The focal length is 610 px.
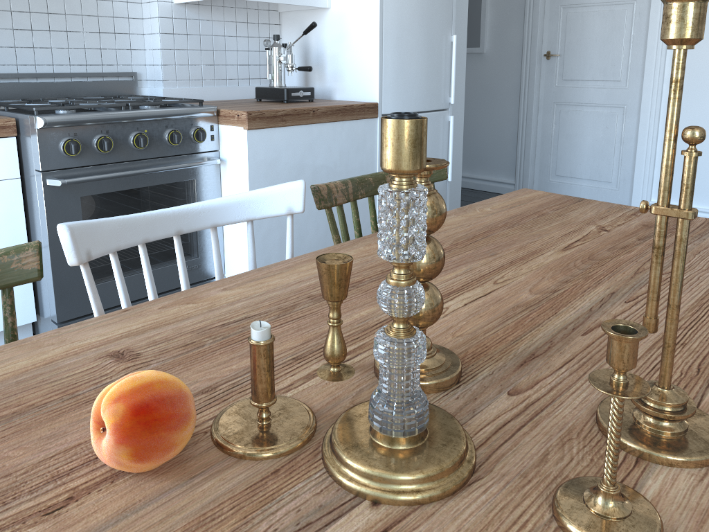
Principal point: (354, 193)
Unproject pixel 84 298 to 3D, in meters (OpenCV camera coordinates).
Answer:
(-0.97, 0.38, 2.18)

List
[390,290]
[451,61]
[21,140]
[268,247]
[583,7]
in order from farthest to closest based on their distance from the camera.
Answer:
[583,7] > [451,61] > [268,247] > [21,140] > [390,290]

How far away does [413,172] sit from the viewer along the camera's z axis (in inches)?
19.2

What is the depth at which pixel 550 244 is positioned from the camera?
47.2 inches

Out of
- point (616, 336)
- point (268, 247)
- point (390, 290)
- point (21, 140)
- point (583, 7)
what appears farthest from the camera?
point (583, 7)

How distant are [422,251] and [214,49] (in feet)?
8.95

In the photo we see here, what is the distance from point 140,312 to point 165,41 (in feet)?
7.30

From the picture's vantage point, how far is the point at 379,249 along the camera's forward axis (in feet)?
1.68

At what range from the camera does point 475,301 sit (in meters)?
0.91

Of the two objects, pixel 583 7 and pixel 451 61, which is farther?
pixel 583 7

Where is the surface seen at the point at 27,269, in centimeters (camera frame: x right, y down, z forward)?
(-43, 10, 80)

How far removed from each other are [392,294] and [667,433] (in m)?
0.30

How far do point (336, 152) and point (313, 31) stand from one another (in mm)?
765

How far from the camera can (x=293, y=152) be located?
2574mm

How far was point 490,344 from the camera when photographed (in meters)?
0.77

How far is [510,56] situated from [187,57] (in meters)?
2.85

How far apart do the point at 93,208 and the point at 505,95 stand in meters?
3.61

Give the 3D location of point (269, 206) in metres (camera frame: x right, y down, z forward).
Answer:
(-0.16, 0.03, 1.14)

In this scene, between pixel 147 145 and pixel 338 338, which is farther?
pixel 147 145

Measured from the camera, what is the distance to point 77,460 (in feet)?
1.78

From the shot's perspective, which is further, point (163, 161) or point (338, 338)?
point (163, 161)

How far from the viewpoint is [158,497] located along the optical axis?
0.50 metres

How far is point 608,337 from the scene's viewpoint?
444 mm
